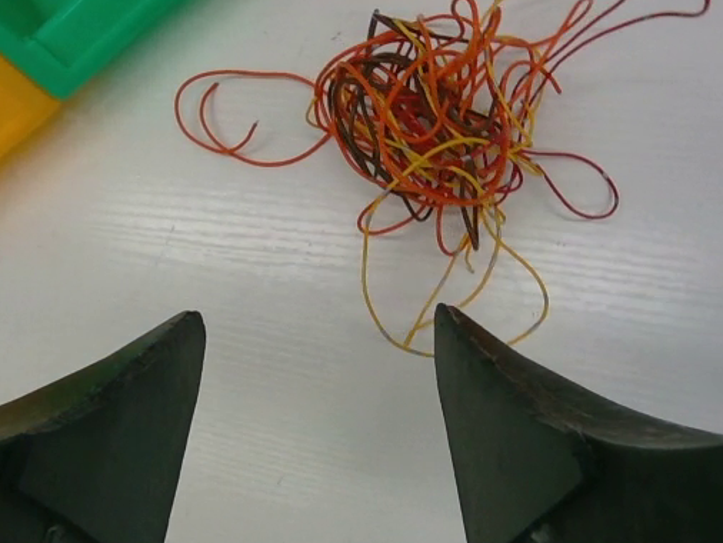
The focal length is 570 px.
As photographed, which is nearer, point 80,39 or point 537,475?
point 537,475

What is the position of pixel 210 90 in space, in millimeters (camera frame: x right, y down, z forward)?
(-77, -92, 280)

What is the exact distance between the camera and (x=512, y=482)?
0.276 ft

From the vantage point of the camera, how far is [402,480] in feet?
0.867

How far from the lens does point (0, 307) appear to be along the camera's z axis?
11.62 inches

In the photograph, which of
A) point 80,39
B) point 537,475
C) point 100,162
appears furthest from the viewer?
point 100,162

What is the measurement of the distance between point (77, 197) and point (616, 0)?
281 millimetres

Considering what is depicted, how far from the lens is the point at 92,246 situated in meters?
0.288

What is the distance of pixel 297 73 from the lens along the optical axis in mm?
275

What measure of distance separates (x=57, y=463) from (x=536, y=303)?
221mm

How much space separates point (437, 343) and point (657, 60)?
0.629 ft

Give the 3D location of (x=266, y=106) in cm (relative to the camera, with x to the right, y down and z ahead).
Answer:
(-4.7, -8.2, 27.6)

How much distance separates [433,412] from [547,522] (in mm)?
196

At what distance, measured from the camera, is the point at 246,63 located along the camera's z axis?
0.278 meters

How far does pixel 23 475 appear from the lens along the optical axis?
0.205ft

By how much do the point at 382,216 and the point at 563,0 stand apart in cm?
13.0

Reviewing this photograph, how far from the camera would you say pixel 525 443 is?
0.258 feet

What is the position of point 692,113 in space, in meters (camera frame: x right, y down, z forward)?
(0.145, -0.069, 0.249)

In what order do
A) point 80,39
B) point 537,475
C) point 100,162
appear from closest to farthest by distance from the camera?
point 537,475, point 80,39, point 100,162

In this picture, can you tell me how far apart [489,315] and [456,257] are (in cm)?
3.0

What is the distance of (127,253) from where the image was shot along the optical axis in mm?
285

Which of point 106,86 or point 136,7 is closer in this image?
point 136,7

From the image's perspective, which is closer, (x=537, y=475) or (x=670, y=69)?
(x=537, y=475)
